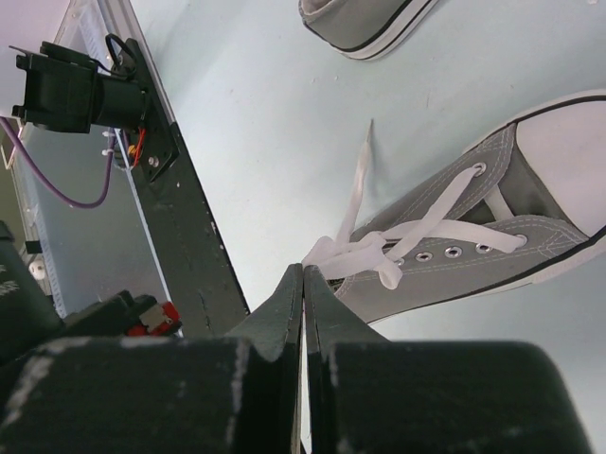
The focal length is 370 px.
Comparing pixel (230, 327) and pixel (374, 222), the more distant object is pixel (230, 327).
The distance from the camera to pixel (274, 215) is 36.7 centimeters.
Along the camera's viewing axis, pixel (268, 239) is 37.3 centimeters out.
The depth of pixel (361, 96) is 30.3 centimeters.
